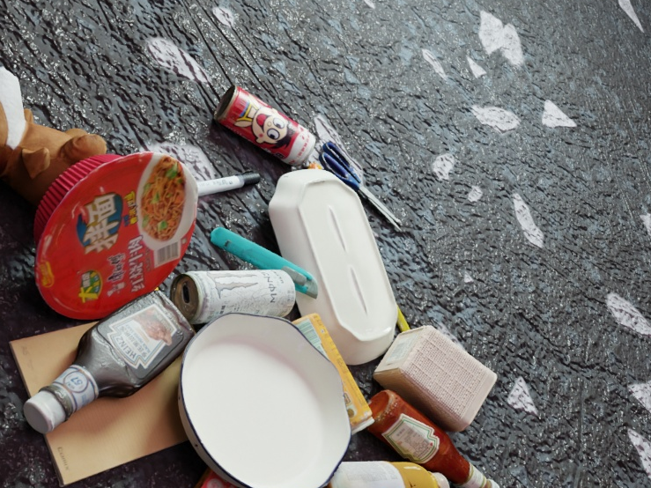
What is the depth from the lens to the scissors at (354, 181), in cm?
115.9
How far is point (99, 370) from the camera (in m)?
0.777
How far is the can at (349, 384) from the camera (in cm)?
95.0
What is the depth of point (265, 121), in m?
1.056
